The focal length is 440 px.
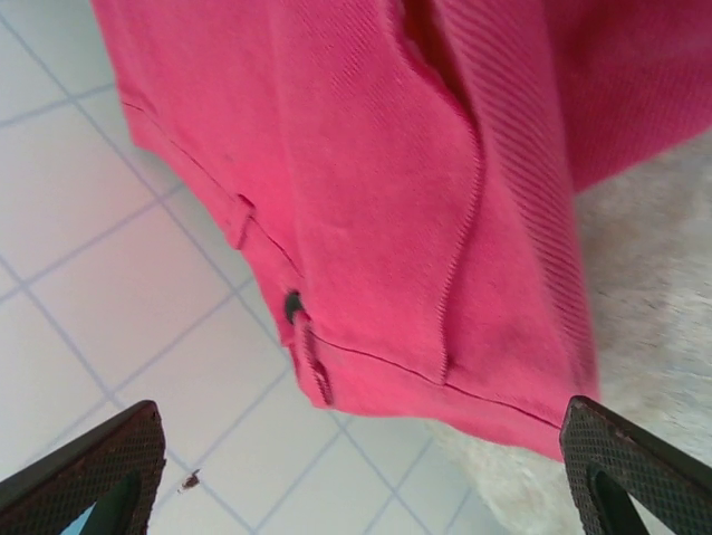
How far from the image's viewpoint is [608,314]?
0.477 ft

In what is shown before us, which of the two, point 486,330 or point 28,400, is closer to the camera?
point 486,330

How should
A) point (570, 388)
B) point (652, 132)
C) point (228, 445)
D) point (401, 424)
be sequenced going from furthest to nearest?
1. point (401, 424)
2. point (228, 445)
3. point (570, 388)
4. point (652, 132)

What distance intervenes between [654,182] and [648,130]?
0.020 metres

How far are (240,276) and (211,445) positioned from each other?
0.394ft

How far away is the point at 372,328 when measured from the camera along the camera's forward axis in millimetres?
167

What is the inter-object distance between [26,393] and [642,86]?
32.2 centimetres

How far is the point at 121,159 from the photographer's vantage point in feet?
0.999

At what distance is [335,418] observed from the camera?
1.130 ft

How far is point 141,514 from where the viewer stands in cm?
8.5

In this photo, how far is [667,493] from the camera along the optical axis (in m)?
0.063

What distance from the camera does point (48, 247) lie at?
27.3cm

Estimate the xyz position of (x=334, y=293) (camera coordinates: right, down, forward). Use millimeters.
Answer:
(-9, 10, 175)

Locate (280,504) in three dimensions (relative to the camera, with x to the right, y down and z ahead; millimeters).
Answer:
(-54, 170, 311)

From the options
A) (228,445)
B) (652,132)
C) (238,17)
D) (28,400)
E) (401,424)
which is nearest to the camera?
(652,132)

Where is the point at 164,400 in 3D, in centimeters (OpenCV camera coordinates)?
(-12.7, 8.8, 28.8)

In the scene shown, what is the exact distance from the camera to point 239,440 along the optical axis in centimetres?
30.6

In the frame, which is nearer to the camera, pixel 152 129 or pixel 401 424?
pixel 152 129

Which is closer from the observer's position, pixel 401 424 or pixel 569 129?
pixel 569 129

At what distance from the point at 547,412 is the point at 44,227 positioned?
30.1cm

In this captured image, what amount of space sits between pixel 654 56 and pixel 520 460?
0.714 ft

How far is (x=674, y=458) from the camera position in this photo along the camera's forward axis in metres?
0.065

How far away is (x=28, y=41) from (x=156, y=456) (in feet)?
1.078
